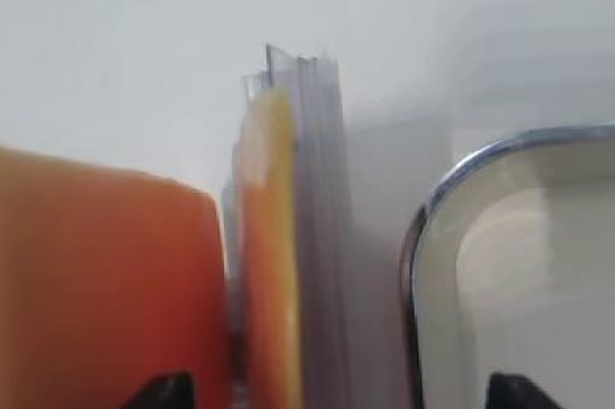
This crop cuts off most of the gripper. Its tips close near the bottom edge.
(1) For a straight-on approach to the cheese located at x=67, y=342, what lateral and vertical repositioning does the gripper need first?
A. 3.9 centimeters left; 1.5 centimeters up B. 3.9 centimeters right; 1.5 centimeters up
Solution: A
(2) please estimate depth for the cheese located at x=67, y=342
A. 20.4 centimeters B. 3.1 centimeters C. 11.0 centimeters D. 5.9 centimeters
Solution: C
